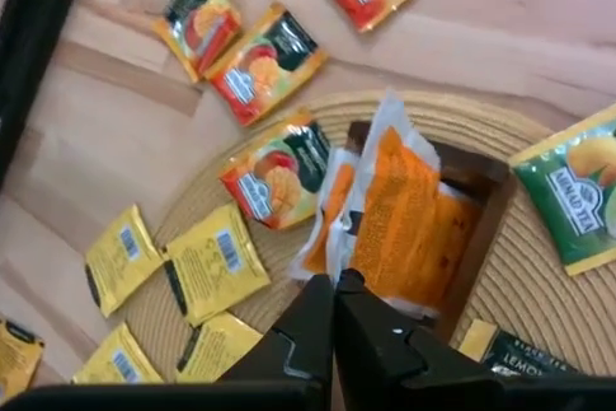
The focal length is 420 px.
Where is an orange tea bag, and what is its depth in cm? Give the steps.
Location: (272, 61)
Endpoints: (226, 99), (304, 30)
Span in the image = sqrt((304 - 226)^2 + (99 - 30)^2) = 104 px
Physical span ≈ 7.1 cm
Distance from the camera = focal length * physical span / span in the image = 420 * 7.1 / 104 = 28.7 cm
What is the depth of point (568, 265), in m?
0.198
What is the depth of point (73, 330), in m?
0.347
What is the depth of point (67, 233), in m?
0.362
